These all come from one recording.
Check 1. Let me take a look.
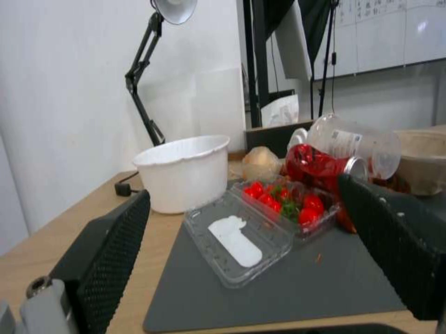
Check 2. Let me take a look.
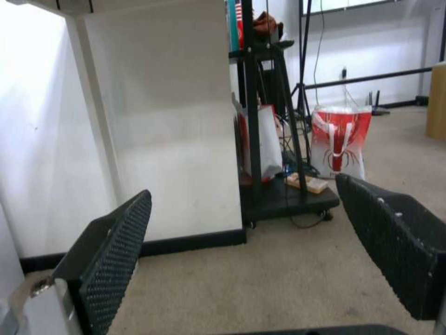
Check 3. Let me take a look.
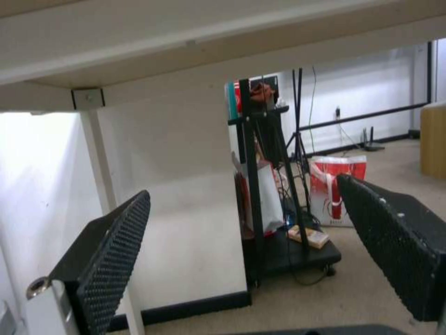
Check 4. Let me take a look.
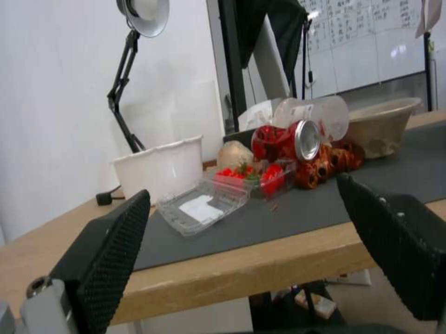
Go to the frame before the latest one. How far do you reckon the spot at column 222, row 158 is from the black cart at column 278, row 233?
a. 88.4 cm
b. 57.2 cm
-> b. 57.2 cm
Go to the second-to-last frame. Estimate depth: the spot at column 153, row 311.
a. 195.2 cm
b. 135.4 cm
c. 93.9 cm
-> c. 93.9 cm
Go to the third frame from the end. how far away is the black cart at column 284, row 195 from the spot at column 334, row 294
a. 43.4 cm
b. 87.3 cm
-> a. 43.4 cm
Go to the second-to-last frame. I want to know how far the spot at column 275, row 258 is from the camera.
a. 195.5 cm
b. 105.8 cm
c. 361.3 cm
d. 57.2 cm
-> b. 105.8 cm
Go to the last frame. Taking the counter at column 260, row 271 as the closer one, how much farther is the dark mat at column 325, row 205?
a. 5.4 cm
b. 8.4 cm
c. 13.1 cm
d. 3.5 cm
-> b. 8.4 cm
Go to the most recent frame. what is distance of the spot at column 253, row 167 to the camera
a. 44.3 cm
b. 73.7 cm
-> a. 44.3 cm
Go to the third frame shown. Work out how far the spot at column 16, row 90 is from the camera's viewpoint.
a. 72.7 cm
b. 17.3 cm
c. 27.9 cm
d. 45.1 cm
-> d. 45.1 cm
